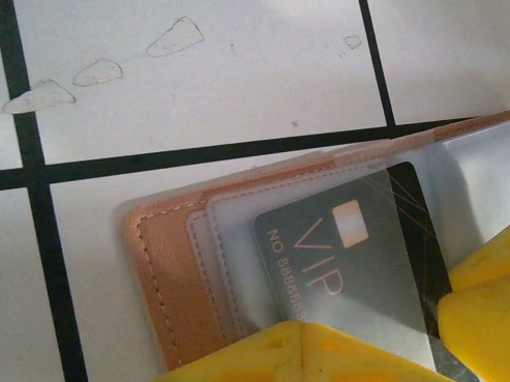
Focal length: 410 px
Q1. How far must I push the gripper forward so the fingertips line up with the card holder @ column 172, row 247 (cm)? Leave out the unit.
A1. 0.8

Q2. Self-check: in my camera frame, up or down to aim at the card holder @ column 172, row 247?
A2. up

Q3. To get my fingers lined up with the card holder @ column 172, row 247, which way and how far do I move sideways (cm)?
A3. 2.8 to the left

